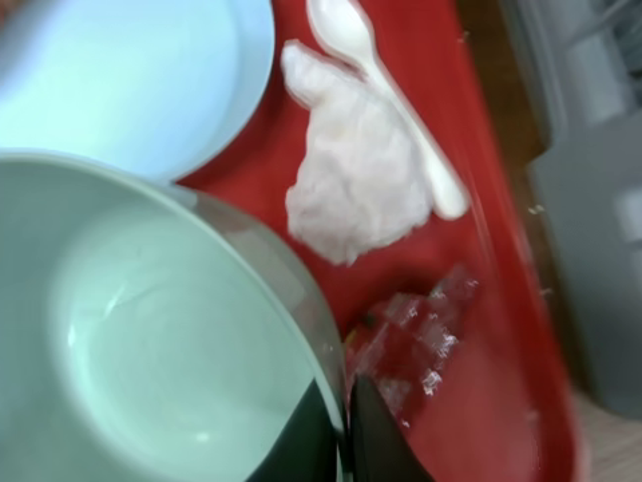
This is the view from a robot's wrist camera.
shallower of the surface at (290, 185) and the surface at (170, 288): surface at (170, 288)
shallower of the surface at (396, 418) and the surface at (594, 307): surface at (396, 418)
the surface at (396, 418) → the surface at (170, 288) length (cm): 13.4
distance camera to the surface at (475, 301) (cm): 24.6
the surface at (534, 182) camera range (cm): 27.1
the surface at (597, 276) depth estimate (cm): 24.0
